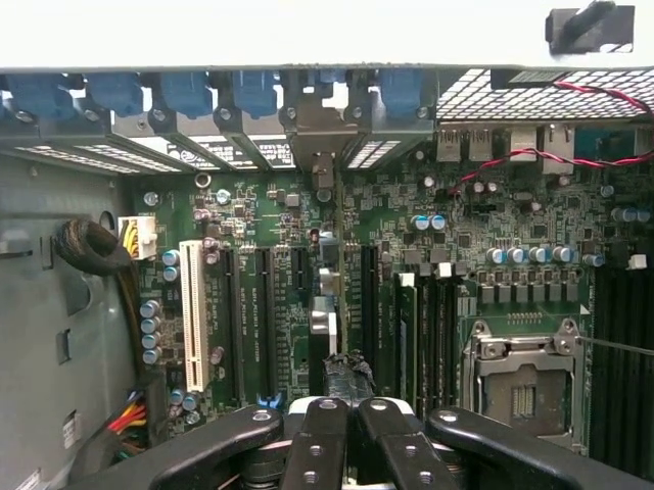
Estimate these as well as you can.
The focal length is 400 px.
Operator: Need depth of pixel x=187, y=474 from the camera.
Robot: 8.1 centimeters
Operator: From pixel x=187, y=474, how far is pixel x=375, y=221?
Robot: 17.8 centimeters
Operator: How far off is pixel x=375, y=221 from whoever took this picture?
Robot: 23.8 centimeters
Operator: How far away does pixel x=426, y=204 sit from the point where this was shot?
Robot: 23.7 centimeters
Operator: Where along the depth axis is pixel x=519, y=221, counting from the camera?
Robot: 24.0 centimeters
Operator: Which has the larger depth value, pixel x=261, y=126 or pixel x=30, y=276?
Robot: pixel x=30, y=276
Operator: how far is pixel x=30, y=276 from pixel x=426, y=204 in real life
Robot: 19.7 centimeters
